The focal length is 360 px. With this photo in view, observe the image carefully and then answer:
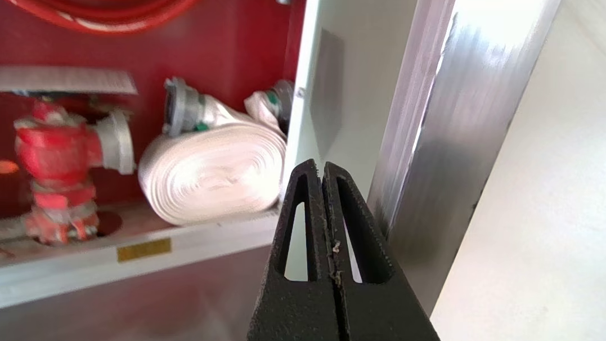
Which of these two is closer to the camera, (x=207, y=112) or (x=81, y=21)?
(x=81, y=21)

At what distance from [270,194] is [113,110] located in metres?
0.349

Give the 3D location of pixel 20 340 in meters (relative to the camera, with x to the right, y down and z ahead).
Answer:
(-0.482, 0.289, 0.596)

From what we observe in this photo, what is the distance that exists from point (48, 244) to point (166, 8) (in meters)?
0.439

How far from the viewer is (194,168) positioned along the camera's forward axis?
2.279 ft

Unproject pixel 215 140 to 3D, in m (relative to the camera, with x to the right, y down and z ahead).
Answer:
(-0.166, -0.057, 0.697)

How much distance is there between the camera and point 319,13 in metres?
0.635

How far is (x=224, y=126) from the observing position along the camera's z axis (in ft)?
2.311

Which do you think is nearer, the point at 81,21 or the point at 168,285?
the point at 81,21

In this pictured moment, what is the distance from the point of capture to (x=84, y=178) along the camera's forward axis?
61.6 centimetres

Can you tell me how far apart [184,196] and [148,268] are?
15.0 centimetres

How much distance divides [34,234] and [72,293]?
120mm

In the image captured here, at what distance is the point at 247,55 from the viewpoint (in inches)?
31.07

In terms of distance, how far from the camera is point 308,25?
64.6 centimetres

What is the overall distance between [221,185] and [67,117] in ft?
0.954

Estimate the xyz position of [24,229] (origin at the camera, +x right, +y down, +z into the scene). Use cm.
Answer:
(-47.3, 10.1, 60.1)

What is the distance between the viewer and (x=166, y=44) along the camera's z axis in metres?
0.692

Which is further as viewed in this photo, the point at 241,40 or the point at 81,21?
the point at 241,40

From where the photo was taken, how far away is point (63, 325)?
629mm

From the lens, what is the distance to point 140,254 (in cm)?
65.5

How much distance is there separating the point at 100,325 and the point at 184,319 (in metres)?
0.168
